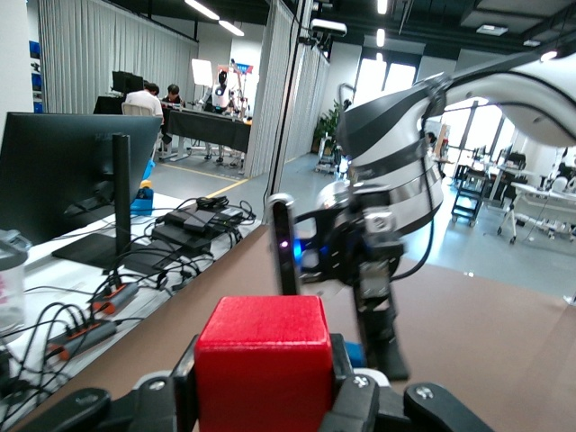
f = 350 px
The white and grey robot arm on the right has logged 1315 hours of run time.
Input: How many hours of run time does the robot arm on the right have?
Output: It has logged 1315 hours of run time.
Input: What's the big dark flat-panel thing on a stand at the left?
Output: It's a computer monitor, seen from behind.
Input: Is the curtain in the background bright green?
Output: No, the curtain is grey.
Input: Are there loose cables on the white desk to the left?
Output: Yes, there's a tangle of black cables on it.
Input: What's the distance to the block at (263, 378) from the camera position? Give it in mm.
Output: 124 mm
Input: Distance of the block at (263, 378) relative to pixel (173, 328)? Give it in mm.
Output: 671 mm
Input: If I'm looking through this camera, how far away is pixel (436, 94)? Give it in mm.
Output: 406 mm
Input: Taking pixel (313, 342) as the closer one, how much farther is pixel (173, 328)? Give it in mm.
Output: 602 mm
